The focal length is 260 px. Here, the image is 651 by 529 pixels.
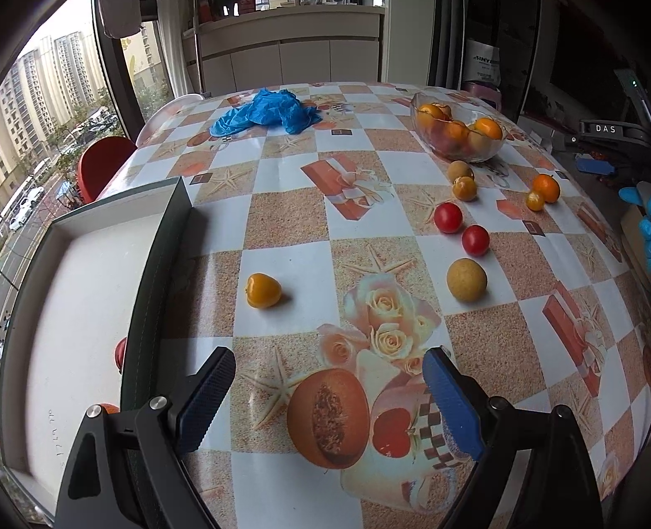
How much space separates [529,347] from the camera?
0.402 feet

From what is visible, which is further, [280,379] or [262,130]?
[262,130]

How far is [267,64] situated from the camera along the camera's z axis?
113.5 cm

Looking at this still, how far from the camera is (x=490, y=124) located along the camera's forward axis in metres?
0.222

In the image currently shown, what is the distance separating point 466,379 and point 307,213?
0.530 ft

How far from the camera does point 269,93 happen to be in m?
0.334

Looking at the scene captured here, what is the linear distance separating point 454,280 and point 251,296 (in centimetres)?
11.9

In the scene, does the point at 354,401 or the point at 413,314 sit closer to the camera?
the point at 354,401

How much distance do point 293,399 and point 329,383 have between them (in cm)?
2.1

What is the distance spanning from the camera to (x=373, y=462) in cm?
9.5

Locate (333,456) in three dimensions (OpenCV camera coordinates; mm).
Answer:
(4, 92, 99)

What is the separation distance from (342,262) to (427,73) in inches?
62.47

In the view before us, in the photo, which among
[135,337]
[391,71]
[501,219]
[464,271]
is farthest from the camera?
[391,71]

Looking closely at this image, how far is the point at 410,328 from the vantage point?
0.139m

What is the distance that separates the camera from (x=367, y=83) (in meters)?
0.479

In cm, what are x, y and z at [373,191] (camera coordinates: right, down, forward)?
(4.1, -6.5, 21.5)

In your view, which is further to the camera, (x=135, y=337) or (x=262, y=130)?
(x=262, y=130)

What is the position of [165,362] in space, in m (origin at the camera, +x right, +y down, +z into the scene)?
(-0.100, 0.060, 0.128)

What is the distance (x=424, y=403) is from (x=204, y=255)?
17.7 centimetres

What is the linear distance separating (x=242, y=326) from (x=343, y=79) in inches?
63.76

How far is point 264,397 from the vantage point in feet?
0.387

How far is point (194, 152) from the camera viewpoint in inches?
11.52

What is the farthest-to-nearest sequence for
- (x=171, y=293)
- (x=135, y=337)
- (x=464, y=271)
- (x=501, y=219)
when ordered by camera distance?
(x=501, y=219) → (x=171, y=293) → (x=464, y=271) → (x=135, y=337)
